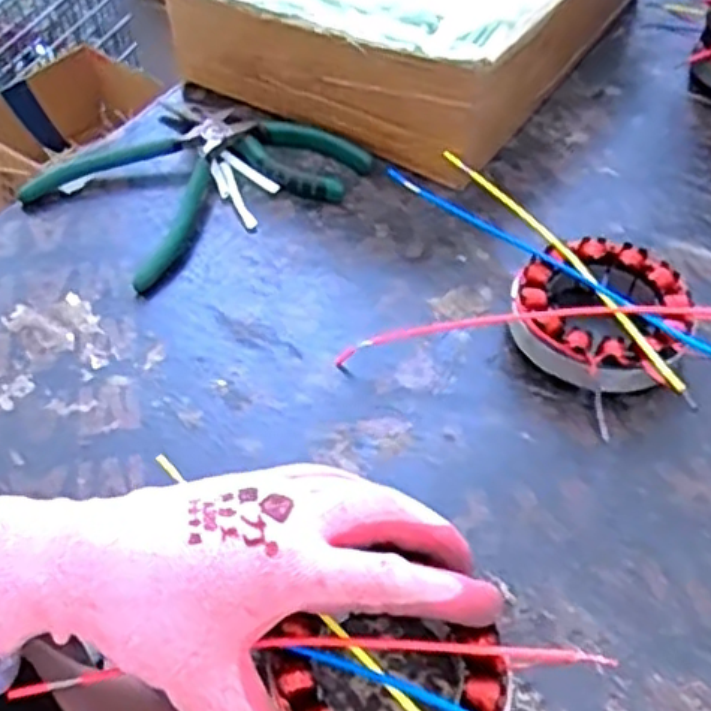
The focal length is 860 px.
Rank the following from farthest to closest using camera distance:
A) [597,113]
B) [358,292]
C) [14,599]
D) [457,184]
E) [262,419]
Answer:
[597,113]
[457,184]
[358,292]
[262,419]
[14,599]

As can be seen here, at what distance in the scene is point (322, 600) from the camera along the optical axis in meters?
0.306

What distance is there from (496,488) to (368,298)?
5.06 inches

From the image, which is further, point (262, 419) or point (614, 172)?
point (614, 172)

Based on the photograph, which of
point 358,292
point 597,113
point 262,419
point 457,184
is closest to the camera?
point 262,419

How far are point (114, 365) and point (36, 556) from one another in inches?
6.73

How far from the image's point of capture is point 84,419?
1.388ft

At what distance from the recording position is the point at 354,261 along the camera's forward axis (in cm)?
50.0

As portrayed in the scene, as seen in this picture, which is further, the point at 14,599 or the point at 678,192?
the point at 678,192

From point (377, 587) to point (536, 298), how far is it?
19.4cm

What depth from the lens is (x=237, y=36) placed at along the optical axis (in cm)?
53.0

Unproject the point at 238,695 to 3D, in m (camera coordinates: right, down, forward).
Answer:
(-0.040, 0.116, 0.302)

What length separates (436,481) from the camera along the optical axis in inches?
16.24

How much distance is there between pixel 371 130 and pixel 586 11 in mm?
168

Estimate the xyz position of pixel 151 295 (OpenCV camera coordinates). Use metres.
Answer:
(-0.115, -0.034, 0.479)

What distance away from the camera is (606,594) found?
1.240ft

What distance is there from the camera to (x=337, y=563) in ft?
1.006

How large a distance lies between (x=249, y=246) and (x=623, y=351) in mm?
214

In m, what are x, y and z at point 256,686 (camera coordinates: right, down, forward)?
(-0.035, 0.114, 0.304)

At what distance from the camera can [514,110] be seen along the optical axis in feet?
1.854

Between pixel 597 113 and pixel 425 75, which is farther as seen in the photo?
pixel 597 113

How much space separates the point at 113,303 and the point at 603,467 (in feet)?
0.880

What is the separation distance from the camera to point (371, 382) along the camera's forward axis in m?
0.443
